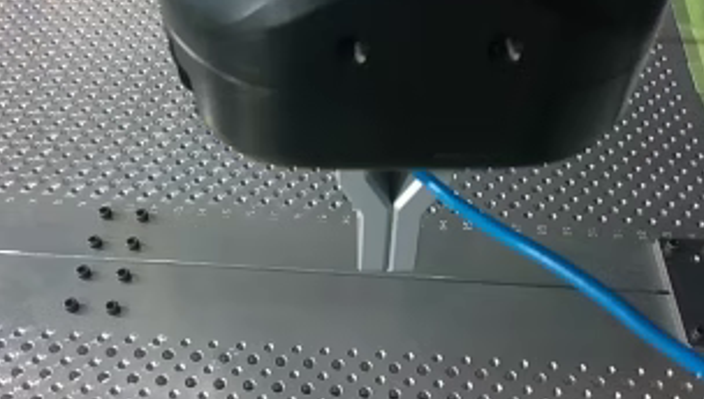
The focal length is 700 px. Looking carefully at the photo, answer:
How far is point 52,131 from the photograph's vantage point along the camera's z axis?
0.636 m

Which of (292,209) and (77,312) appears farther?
(292,209)

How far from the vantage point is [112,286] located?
52.4 centimetres

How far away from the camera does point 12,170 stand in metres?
0.602

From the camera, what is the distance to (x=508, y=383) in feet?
1.582

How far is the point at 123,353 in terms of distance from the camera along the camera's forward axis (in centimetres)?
48.7

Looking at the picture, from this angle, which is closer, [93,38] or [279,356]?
[279,356]

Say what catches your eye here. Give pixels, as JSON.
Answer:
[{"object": "blue cable", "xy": [573, 279]}]

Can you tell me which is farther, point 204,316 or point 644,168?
point 644,168

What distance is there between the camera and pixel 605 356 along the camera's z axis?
0.500 metres

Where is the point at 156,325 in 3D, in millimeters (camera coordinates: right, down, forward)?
(-142, 91, 503)

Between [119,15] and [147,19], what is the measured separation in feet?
0.103

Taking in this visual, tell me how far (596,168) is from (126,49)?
47.0cm

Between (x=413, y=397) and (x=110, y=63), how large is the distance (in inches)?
17.84

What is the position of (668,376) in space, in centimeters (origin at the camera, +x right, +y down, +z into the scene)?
(21.9, 12.3, 49.1)

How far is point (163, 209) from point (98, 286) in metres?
0.086

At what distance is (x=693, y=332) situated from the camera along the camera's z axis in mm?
511

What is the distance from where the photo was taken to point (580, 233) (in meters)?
0.575
